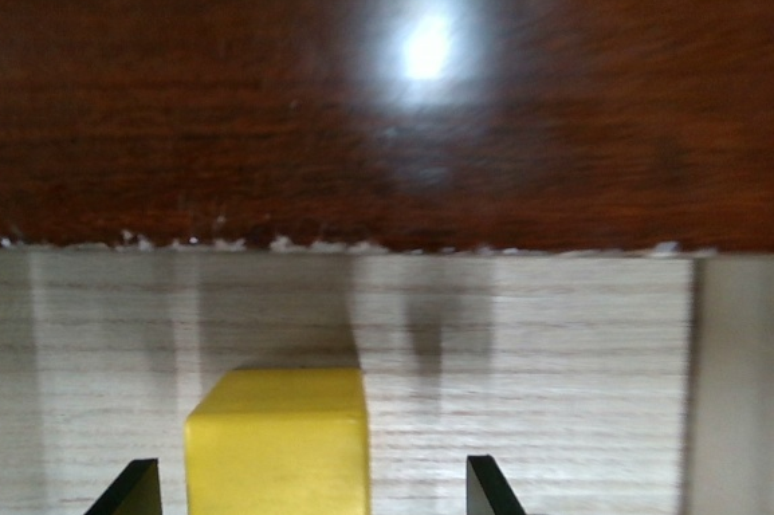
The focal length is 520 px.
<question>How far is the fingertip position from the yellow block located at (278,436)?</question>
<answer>approx. 0.031m</answer>
